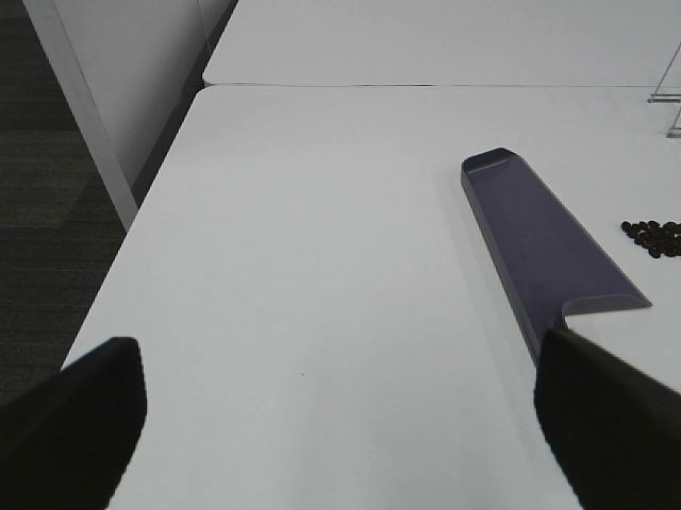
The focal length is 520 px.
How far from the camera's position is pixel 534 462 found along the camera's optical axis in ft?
1.162

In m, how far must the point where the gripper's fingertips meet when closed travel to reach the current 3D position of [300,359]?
0.298

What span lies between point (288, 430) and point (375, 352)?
3.47 inches

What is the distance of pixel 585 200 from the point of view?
520mm

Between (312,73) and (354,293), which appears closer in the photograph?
(354,293)

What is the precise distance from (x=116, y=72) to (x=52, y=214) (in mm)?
1135

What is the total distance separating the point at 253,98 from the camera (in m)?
0.645

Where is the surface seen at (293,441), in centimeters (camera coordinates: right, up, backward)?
(-3.2, -14.6, -36.7)

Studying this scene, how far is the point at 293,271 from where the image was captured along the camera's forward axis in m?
0.467

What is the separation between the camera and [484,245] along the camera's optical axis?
1.587ft

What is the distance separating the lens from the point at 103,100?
53.6 centimetres

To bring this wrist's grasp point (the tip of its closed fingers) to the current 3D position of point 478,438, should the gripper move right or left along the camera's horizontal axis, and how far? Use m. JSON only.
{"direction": "right", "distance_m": 0.097}

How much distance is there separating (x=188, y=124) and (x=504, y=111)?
0.369 metres

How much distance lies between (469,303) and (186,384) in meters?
0.235

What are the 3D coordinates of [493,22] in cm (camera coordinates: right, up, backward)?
(22.0, 29.8, -75.4)

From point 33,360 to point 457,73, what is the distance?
111.9cm

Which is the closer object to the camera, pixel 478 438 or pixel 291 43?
pixel 478 438

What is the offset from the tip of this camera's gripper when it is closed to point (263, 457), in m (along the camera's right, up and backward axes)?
(-0.051, -0.122, -0.240)

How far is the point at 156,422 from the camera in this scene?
14.92 inches

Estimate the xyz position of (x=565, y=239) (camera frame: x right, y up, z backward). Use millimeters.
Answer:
(209, -7, -487)

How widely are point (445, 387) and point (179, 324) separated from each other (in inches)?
8.56

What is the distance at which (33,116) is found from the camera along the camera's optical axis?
183.7 centimetres

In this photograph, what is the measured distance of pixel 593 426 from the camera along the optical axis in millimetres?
99

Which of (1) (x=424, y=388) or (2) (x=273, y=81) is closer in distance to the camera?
(1) (x=424, y=388)

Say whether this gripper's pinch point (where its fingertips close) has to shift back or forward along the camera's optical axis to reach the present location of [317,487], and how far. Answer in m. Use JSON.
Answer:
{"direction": "forward", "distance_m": 0.226}
